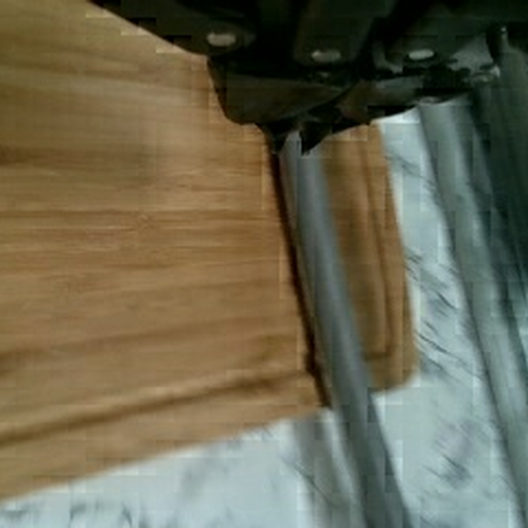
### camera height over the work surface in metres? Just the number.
0.212

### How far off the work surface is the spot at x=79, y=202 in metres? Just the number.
0.017

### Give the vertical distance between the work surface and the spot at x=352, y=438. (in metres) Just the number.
0.031

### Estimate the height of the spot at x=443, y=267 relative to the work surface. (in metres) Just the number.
0.000

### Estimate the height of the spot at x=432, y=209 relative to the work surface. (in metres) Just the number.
0.000

